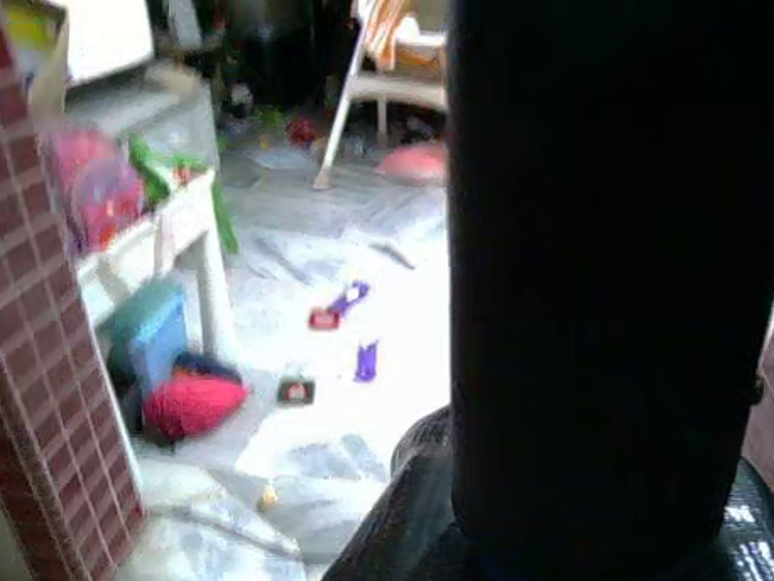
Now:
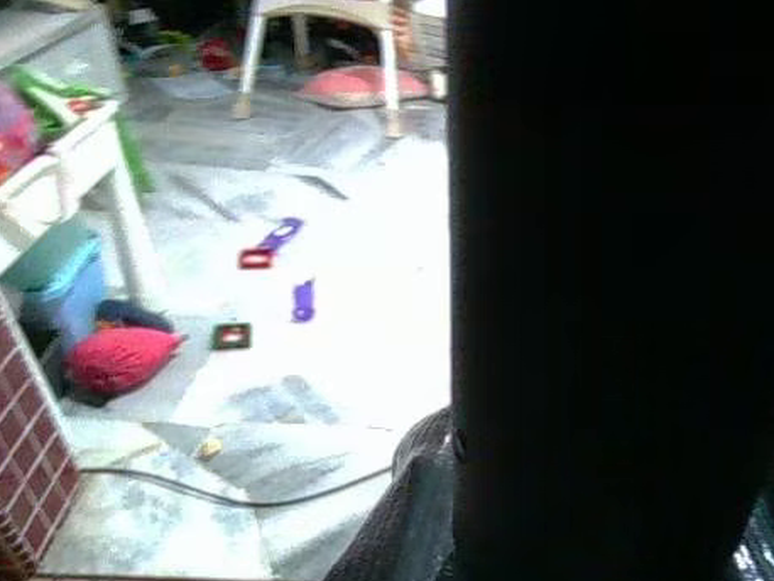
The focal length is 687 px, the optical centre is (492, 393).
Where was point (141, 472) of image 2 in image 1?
[201, 516]
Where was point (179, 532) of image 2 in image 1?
[231, 579]
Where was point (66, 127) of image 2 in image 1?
[170, 193]
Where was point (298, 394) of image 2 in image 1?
[354, 452]
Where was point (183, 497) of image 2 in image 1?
[238, 544]
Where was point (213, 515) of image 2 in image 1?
[265, 565]
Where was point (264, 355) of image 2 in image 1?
[325, 412]
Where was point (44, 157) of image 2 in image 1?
[148, 220]
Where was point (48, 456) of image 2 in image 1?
[119, 496]
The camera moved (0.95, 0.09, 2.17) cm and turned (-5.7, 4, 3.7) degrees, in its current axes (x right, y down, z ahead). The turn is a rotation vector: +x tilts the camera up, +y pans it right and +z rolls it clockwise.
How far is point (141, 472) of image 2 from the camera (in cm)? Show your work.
In image 1: (201, 516)
Lens distortion: small
With the camera's turn undone = (201, 516) rotated by (5.7, -4, -3.7) degrees = (154, 470)
Parallax in x = 154 - 141 = 13 px
Pixels from centre = 154 - 492 = -338 px
Depth = (focal length * move right - pixels from centre * move ahead) / parallax = (687 * 0.95 - (-338) * 2.17) / 13 = (652.65 - (-733.46)) / 13 = 1386.11 / 13 = 106.6 cm
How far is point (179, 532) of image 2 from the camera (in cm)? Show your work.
In image 1: (231, 579)
Lens distortion: small
With the camera's turn undone = (231, 579) rotated by (5.7, -4, -3.7) degrees = (192, 530)
Parallax in x = 192 - 179 = 13 px
Pixels from centre = 192 - 492 = -300 px
Depth = (focal length * move right - pixels from centre * move ahead) / parallax = (687 * 0.95 - (-300) * 2.17) / 13 = (652.65 - (-651)) / 13 = 1303.65 / 13 = 100.3 cm
